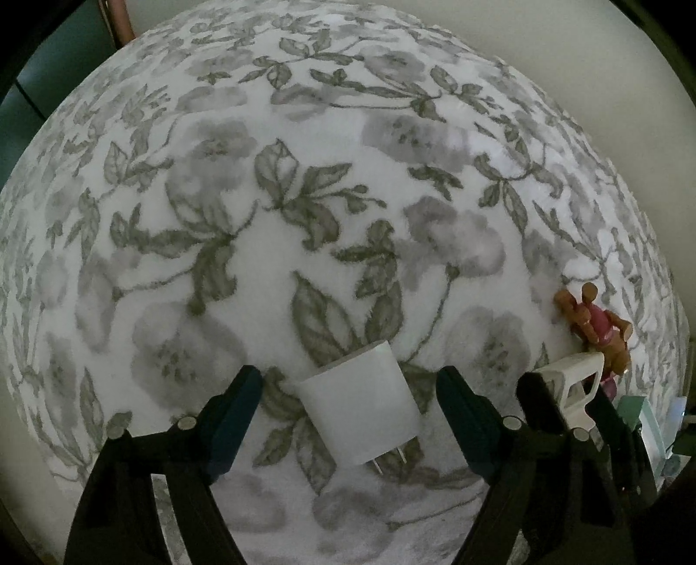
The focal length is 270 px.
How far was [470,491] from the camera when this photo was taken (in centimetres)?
11.3

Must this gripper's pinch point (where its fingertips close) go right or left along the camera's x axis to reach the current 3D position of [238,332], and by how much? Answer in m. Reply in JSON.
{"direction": "left", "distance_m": 0.051}

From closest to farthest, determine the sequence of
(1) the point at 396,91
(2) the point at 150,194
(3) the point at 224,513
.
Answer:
1. (3) the point at 224,513
2. (2) the point at 150,194
3. (1) the point at 396,91

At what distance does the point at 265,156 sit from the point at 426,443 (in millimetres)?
180

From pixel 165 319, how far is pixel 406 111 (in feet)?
0.66

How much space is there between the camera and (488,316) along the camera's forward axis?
5.19 inches

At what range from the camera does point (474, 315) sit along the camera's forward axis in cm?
13.1

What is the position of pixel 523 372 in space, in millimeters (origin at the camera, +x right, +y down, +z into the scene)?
(104, 43, 129)

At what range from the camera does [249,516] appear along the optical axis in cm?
10.0

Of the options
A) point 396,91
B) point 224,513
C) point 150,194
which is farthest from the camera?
point 396,91

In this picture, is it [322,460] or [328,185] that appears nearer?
[322,460]

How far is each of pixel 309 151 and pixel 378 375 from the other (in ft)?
0.41

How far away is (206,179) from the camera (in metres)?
0.13

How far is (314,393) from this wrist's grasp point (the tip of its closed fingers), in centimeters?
4.0

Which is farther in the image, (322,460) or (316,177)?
(316,177)

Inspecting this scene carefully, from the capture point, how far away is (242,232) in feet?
0.41

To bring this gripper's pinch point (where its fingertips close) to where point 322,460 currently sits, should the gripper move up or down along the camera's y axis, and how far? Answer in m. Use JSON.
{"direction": "down", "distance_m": 0.043}

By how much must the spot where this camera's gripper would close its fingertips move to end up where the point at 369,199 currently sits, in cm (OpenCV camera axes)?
(1.2, -8.8, 0.5)

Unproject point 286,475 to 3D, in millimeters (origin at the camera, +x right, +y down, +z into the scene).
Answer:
(-30, 86, 108)

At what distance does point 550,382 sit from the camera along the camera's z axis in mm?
112

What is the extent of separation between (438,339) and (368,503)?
0.09m

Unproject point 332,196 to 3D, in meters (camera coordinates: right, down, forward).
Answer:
(-0.007, -0.054, 0.134)

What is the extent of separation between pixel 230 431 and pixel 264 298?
64mm

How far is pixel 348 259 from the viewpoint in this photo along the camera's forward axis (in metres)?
0.13

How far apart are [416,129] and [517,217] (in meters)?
0.09

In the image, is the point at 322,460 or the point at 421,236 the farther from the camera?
the point at 421,236

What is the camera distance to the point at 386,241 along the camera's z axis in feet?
0.44
